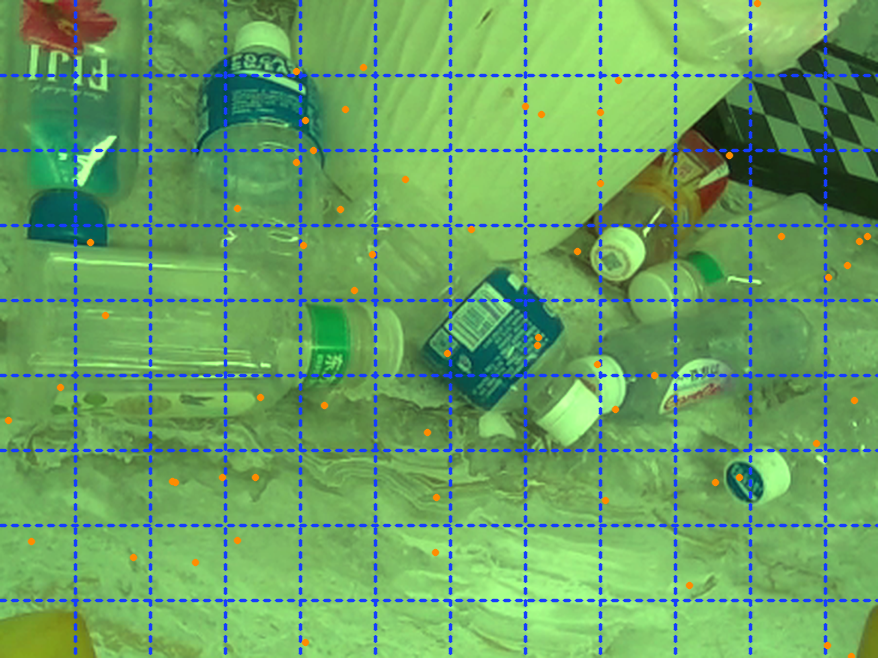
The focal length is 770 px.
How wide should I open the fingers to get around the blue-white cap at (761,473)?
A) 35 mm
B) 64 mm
A
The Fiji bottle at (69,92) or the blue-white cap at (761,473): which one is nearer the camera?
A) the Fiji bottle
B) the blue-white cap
A
